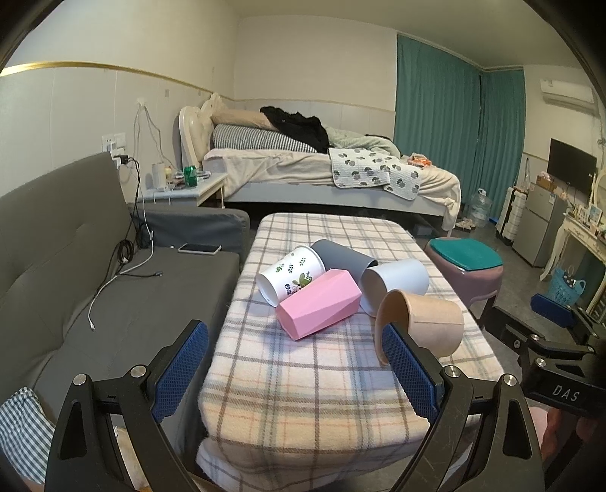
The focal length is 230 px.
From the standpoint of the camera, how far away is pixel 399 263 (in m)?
0.317

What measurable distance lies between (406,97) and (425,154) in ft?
2.889

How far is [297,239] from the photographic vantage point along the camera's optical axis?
1.714 ft

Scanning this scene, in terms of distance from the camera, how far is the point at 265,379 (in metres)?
0.228

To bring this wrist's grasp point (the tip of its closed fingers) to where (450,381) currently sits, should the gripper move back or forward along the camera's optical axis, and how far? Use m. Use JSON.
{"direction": "back", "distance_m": 0.070}

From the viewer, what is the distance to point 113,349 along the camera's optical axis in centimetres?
42.3

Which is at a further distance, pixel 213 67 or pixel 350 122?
pixel 350 122

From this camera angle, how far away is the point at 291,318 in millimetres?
253

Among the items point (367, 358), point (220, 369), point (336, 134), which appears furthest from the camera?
point (336, 134)

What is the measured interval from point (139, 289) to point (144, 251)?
0.908ft

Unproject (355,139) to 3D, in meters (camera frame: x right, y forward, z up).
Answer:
(0.524, 1.756, 1.031)

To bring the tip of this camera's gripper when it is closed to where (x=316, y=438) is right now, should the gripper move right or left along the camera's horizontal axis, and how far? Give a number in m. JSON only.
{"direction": "right", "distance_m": 0.021}

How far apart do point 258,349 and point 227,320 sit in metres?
0.066

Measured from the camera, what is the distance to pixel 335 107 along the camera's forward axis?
8.102 ft

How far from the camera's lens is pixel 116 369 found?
38.0 cm

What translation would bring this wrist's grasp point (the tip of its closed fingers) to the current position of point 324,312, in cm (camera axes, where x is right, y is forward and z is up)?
(3.5, 13.6, -2.7)

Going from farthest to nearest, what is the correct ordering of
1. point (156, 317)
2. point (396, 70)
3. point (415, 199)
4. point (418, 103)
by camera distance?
point (418, 103) → point (396, 70) → point (415, 199) → point (156, 317)

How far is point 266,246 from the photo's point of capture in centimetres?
48.8

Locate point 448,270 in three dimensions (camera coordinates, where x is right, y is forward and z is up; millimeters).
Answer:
(435, 554, -31)

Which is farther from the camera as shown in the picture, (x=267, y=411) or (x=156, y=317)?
(x=156, y=317)

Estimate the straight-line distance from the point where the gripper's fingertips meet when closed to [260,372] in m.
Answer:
0.143

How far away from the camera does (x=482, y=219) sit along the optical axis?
2161mm

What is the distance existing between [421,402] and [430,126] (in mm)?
3643

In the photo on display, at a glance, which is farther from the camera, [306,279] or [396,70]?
[396,70]

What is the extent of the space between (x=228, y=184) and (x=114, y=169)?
86.7 centimetres

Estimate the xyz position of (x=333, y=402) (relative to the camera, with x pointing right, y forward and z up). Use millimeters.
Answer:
(41, 205, -147)

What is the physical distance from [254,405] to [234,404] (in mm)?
21
